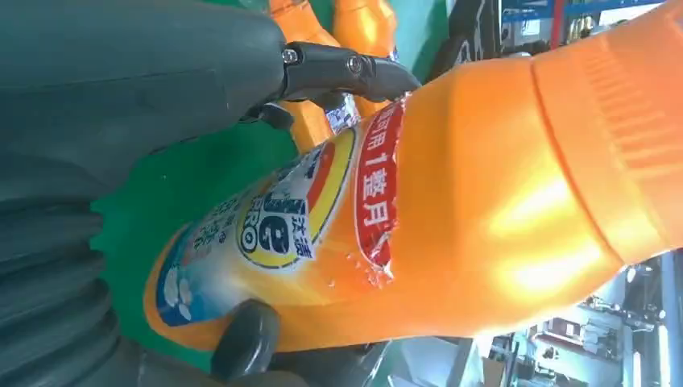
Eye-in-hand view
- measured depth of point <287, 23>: 302 millimetres
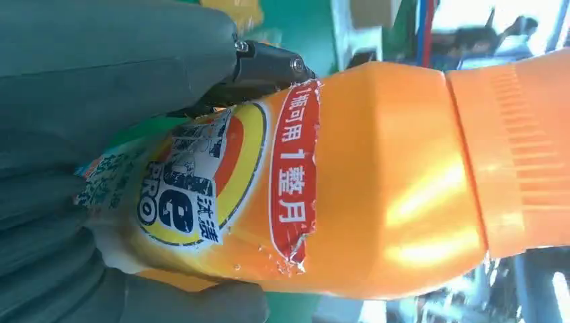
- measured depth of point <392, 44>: 2199 millimetres
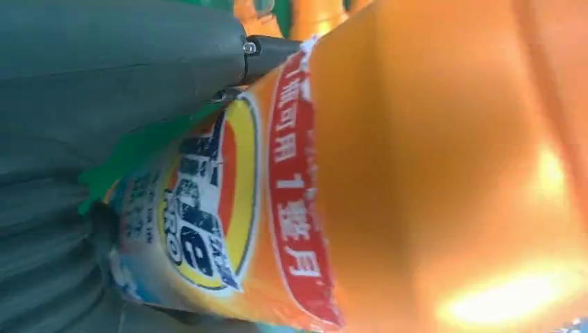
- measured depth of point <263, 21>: 260 millimetres
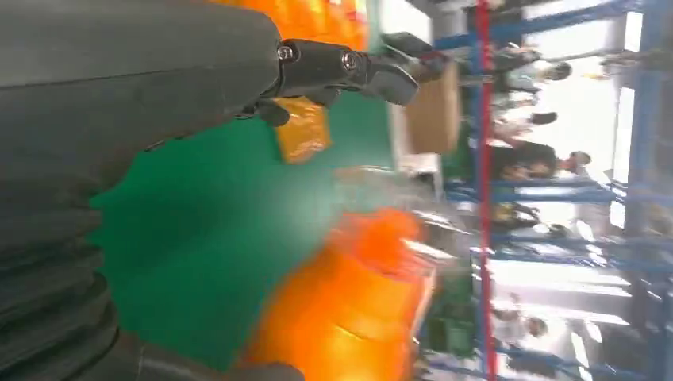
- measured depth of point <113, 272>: 261 millimetres
